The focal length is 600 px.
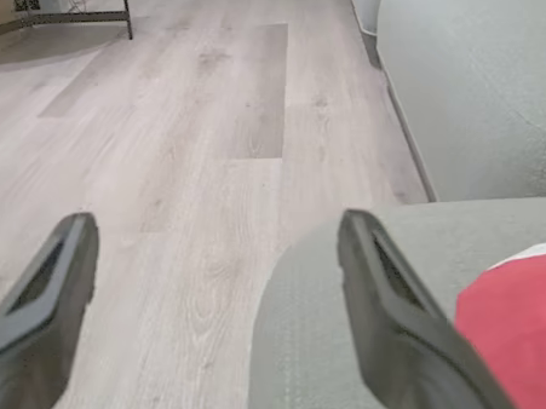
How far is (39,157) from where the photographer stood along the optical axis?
1.488 meters

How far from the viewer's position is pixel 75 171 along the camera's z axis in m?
1.416

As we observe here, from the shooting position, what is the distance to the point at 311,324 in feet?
1.466

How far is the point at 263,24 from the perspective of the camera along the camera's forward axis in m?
2.405

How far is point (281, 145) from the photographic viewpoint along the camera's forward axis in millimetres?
1471

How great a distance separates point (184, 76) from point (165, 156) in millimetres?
564

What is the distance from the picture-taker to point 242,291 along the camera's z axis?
1.020m

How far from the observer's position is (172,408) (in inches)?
32.51

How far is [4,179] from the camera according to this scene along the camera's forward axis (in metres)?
1.403

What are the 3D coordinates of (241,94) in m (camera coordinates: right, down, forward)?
(-0.091, -0.320, 1.766)

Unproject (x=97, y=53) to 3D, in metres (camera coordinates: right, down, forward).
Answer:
(-0.668, -0.571, 2.231)

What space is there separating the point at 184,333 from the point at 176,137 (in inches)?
28.05

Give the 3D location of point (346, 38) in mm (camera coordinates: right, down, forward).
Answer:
(266, -597, 2174)

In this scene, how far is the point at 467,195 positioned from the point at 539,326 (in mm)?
581

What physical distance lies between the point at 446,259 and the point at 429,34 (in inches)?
29.87

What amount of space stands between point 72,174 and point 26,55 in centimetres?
115.4

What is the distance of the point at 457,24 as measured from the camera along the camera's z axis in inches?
42.03
